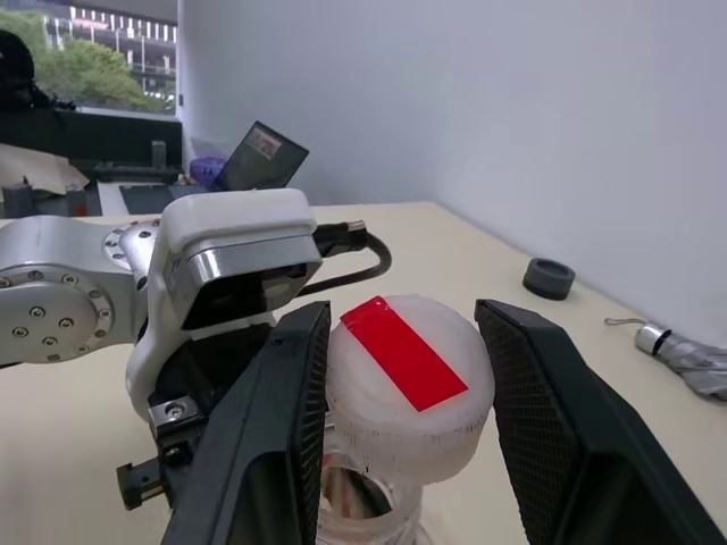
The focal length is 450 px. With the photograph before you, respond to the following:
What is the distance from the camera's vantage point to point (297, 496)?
0.060 meters

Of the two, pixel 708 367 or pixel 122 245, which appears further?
pixel 708 367

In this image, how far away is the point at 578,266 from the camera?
699 mm

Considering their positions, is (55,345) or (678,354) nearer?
(55,345)

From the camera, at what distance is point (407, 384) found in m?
0.085

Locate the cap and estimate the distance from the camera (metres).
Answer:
(409, 387), 0.084 metres

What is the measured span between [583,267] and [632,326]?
0.130 m

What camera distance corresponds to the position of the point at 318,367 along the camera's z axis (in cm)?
7.9

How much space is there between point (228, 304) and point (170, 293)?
0.020 m

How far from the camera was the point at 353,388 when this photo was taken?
0.282ft

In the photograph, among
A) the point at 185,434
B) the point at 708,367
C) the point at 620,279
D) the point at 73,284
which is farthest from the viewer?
the point at 620,279

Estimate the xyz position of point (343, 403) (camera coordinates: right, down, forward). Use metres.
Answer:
(-0.003, 0.025, 0.085)

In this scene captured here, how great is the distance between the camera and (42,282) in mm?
196

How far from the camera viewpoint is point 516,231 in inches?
31.13

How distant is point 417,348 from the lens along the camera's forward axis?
9.0 cm

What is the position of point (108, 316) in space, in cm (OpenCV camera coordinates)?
(-12.1, 2.2, 21.6)

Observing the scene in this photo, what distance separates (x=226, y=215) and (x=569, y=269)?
620 mm

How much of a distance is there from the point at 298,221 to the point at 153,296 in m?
0.064
